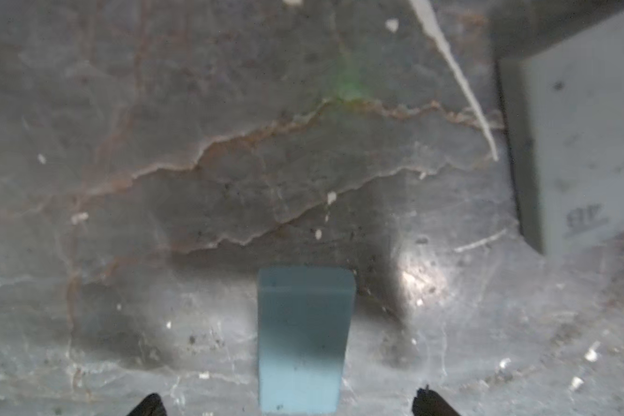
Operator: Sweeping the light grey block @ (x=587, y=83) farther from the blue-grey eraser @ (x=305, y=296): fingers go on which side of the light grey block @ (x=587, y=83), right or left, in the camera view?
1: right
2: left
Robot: 2
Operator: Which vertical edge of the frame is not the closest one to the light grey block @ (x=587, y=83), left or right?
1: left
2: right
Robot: 1
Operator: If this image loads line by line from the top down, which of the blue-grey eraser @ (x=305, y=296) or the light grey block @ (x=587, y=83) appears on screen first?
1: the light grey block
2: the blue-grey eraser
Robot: 1
